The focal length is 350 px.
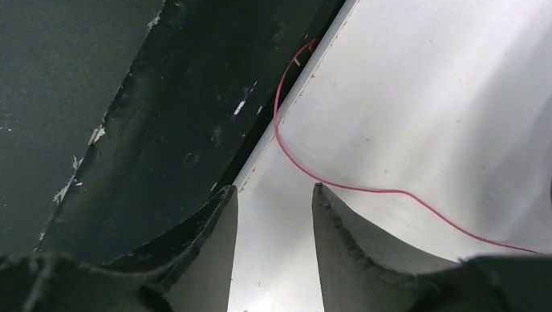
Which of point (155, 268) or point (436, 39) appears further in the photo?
point (436, 39)

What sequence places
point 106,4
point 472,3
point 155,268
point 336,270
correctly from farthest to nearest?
point 472,3, point 106,4, point 336,270, point 155,268

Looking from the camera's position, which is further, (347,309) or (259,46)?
(259,46)

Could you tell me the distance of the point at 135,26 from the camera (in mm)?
145

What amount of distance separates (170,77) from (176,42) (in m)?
0.02

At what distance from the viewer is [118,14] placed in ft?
0.47

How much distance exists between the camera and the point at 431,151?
0.610 ft

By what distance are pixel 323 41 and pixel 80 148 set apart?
12.2 cm

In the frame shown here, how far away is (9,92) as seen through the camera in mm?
145

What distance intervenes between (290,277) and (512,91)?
15.7 centimetres

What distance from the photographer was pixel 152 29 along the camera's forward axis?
0.482ft

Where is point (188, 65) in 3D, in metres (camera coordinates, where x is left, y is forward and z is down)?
(0.039, 0.154, -0.040)

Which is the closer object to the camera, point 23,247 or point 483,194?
point 23,247

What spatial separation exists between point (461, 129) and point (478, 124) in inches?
0.40

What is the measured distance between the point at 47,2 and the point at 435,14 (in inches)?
6.72

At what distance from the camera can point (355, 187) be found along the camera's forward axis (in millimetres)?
185

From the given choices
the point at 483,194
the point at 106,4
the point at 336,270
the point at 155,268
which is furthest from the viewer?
the point at 483,194

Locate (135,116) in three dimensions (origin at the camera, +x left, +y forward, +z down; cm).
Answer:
(6.4, 15.7, -1.8)

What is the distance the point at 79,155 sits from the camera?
0.16m

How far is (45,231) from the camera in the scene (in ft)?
0.54

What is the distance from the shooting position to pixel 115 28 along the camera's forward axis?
0.14 m

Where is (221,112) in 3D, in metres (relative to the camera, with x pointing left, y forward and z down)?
(0.026, 0.163, -0.020)

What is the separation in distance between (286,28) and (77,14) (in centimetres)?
8.8
